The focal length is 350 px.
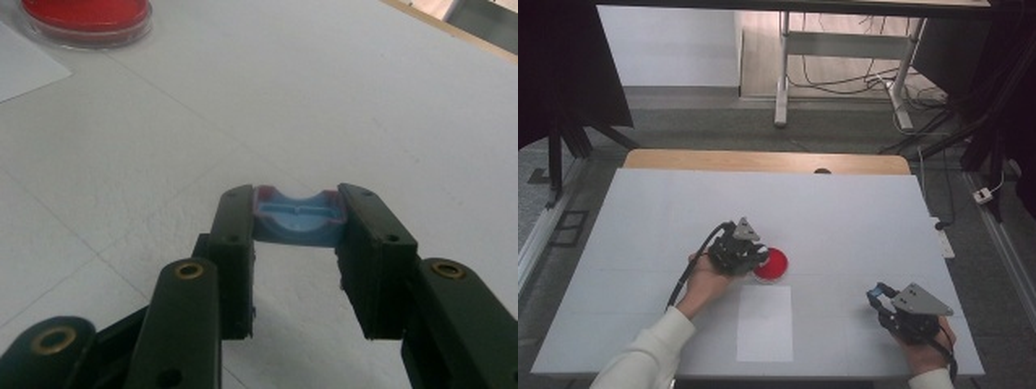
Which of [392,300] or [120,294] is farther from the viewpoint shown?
[120,294]

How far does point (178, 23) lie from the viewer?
0.851ft

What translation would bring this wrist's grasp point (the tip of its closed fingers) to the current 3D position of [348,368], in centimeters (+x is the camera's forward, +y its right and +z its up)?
(1.4, 2.2, -5.5)

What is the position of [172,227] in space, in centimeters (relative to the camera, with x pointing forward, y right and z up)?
(15.0, -3.7, -1.4)

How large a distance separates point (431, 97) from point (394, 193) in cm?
11.9

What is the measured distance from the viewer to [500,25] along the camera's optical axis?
4.431 ft

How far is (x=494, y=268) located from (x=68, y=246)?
0.630 feet

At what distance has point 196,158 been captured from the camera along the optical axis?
17.8 centimetres

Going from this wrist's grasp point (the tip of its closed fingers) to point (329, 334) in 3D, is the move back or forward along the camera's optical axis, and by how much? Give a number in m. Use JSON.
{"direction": "forward", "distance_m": 0.021}

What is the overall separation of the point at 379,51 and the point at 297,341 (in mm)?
260

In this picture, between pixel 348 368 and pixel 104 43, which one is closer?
pixel 348 368

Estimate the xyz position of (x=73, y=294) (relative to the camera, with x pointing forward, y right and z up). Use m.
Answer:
(0.125, -0.066, -0.035)

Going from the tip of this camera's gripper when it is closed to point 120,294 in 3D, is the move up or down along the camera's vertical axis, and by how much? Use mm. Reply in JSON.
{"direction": "down", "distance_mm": 28}

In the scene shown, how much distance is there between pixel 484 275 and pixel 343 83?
154 mm

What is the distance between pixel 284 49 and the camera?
0.876 ft

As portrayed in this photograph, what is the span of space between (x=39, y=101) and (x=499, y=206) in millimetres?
258

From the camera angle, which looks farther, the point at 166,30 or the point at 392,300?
the point at 166,30

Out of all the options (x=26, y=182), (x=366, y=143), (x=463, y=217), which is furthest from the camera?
(x=366, y=143)

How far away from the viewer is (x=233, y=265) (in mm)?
66

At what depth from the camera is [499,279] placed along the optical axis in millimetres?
165

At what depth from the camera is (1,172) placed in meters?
0.150

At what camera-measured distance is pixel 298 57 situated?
0.864 ft

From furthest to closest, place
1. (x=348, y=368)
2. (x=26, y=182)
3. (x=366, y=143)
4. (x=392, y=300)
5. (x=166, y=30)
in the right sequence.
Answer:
1. (x=166, y=30)
2. (x=366, y=143)
3. (x=26, y=182)
4. (x=348, y=368)
5. (x=392, y=300)

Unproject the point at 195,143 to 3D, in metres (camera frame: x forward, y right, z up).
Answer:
(0.184, -0.033, 0.027)

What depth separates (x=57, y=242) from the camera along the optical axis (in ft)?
0.445

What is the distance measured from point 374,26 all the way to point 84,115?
0.275 m

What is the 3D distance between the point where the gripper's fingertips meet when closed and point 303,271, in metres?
0.044
